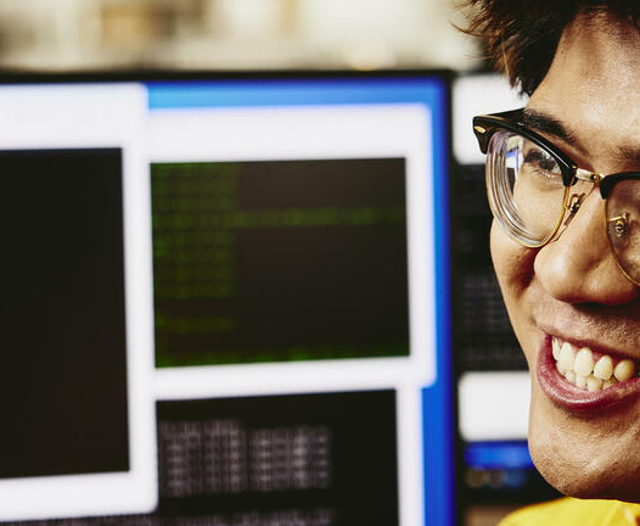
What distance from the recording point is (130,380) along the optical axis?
3.19ft

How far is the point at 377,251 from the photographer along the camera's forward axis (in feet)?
3.35

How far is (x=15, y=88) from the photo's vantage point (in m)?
0.94

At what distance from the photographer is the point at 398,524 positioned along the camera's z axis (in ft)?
3.37

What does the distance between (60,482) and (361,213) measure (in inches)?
12.7

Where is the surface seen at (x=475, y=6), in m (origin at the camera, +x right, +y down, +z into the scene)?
(0.11, -0.18, 0.88)

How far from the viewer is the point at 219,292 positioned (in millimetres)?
989

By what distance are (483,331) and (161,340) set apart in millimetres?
368

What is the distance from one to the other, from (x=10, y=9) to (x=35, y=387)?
3.89 metres

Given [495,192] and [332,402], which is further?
[332,402]

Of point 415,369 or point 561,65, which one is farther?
point 415,369

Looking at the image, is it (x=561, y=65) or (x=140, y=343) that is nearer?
(x=561, y=65)

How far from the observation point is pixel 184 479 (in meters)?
0.98

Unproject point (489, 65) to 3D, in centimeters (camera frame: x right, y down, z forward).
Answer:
(14, -17, 107)

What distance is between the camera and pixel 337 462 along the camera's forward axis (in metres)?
1.01

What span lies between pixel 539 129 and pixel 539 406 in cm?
17

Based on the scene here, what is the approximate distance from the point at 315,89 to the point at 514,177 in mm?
214

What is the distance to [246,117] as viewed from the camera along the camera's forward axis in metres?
0.98

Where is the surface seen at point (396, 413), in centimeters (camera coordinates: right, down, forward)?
(6, 12, 103)

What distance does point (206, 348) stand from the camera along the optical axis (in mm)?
987
